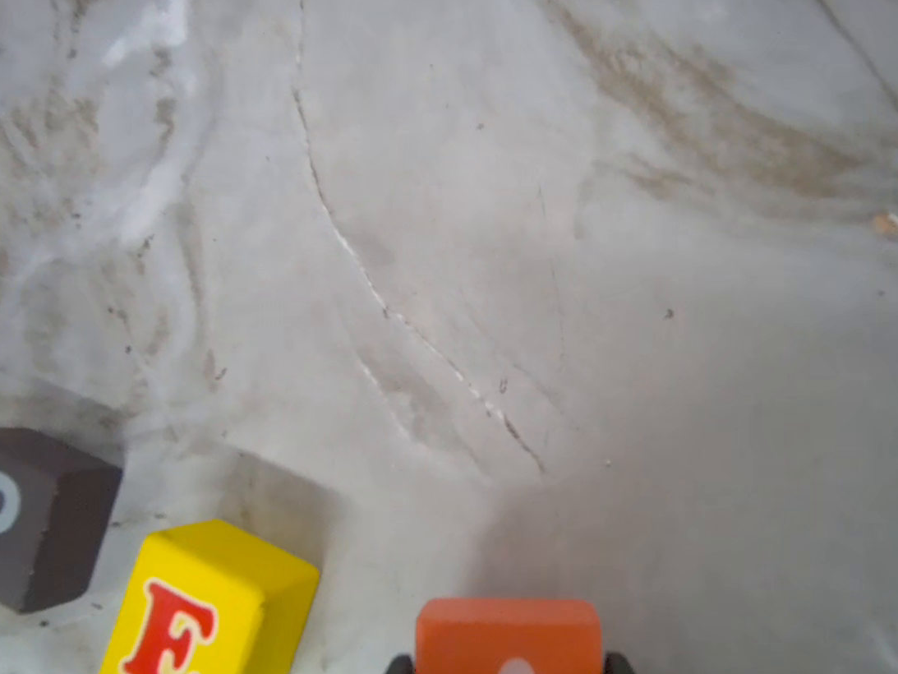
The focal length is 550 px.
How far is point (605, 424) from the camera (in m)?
0.11
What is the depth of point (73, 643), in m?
0.13
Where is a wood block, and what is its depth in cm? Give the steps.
Position in the image: (217, 604)
Edge pixels: (123, 603), (291, 665)
Apparent span = √((291 - 123)² + (665 - 603)²) = 179 px
True span ≈ 3.3 cm
Distance = focal length · true span / apparent span = 550 · 3.3 / 179 = 10.1 cm
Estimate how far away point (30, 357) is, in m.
0.14
